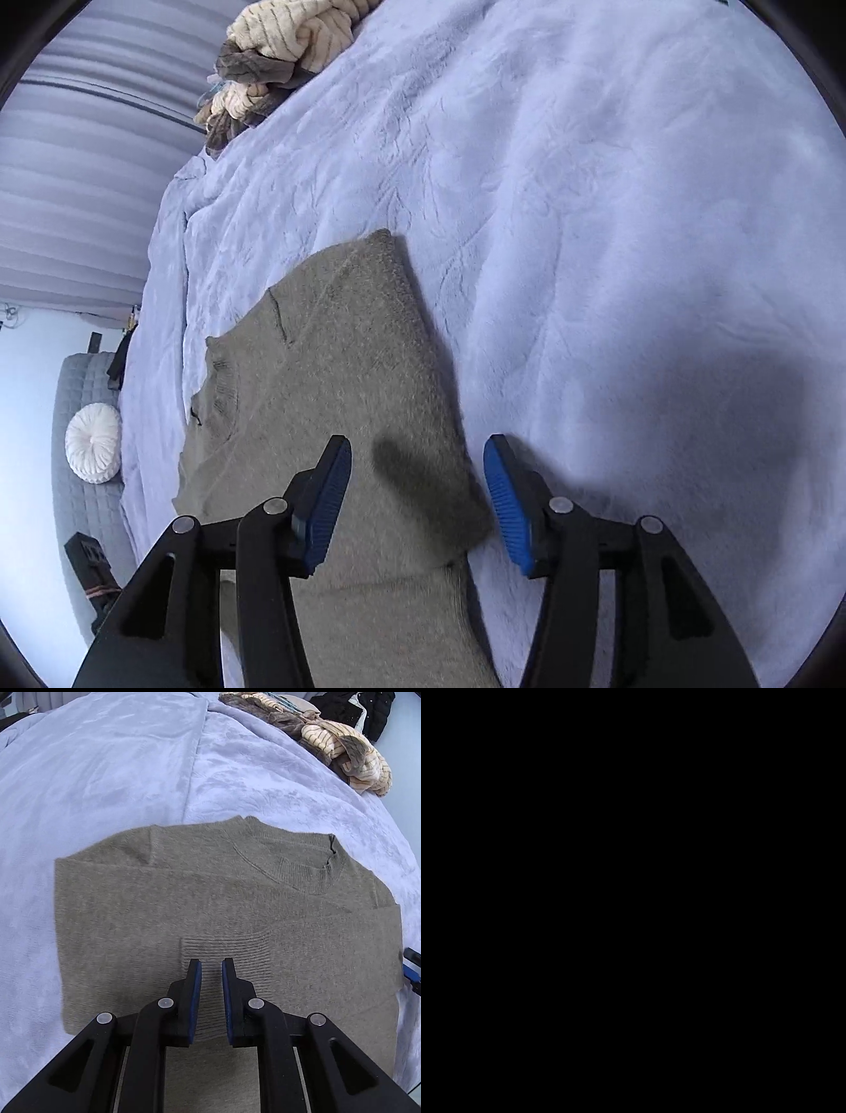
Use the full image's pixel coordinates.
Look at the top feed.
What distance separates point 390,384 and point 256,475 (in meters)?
0.14

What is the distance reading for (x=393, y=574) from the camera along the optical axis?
0.13 meters

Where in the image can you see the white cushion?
(93,442)

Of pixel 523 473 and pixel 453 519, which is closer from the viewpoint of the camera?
pixel 523 473

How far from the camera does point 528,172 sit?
4.33 inches

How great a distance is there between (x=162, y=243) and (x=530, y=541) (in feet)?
3.91

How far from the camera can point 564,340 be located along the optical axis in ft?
0.34

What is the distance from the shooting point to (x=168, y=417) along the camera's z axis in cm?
41.4

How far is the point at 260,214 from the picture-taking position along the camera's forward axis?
0.795 feet

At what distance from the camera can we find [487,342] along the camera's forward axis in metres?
0.13

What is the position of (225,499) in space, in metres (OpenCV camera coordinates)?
(-0.174, 0.127, 0.243)

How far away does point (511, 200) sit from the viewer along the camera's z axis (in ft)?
0.39

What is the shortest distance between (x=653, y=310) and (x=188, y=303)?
0.59 meters

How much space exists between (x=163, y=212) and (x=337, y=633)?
1.41 meters

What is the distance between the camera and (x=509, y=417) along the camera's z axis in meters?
0.12

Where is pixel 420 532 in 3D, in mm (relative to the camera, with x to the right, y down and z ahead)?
(2, 73, 125)

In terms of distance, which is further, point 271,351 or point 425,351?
point 271,351

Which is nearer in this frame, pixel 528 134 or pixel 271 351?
pixel 528 134
